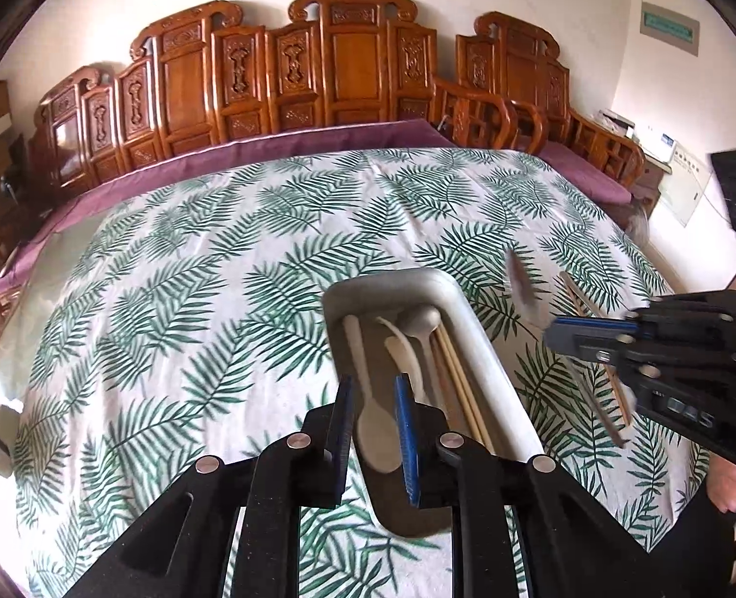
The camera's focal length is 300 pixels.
viewer distance to the spot at x=309, y=192 (centimeters): 47.2
real distance the spot at x=132, y=423 to the spot at x=497, y=436 (centimeters): 33.9
the spot at x=497, y=436 depth (from camera) (centimeters): 21.3
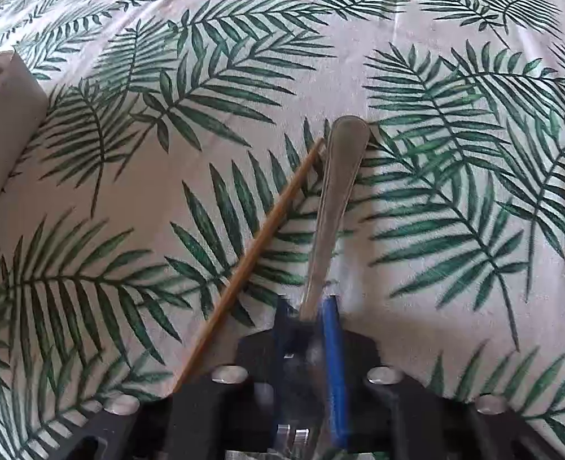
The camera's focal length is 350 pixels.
viewer distance to the spot at x=338, y=54 (centimeters): 19.2
real distance the spot at x=412, y=210 to the spot at x=522, y=134 (centimeters): 9.2
the spot at x=74, y=261 depth (from camera) (centimeters): 14.9
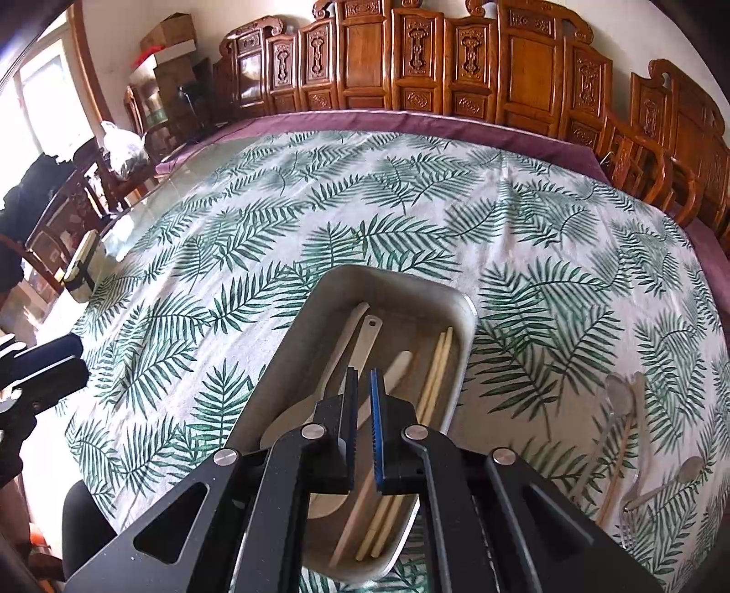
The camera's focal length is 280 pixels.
viewer distance to the spot at x=216, y=236 (centimeters): 37.1
real distance the spot at x=189, y=98 to the spot at x=216, y=236 (centimeters): 146.2
the spot at x=189, y=98 depth (from camera) (centimeters): 101.4
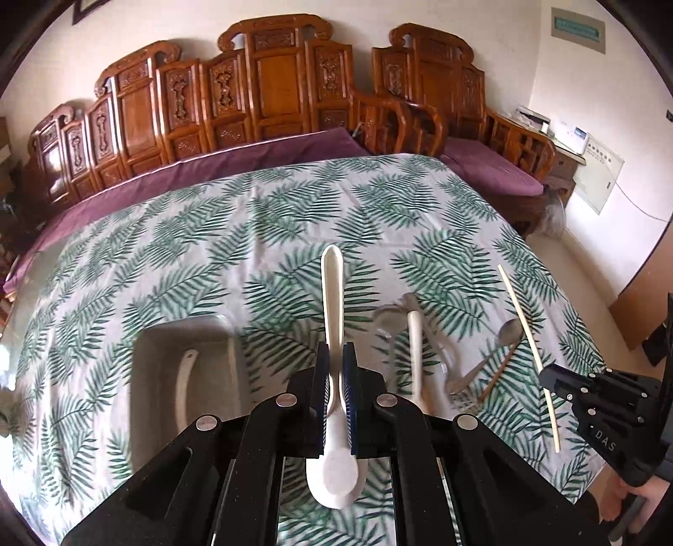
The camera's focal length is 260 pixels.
viewer distance to the spot at x=399, y=253 (centimeters): 37.5
real distance the spot at x=494, y=282 to the spot at x=147, y=359 (centimeters): 47.6
the spot at x=489, y=131 depth (from camera) (centimeters): 110.2
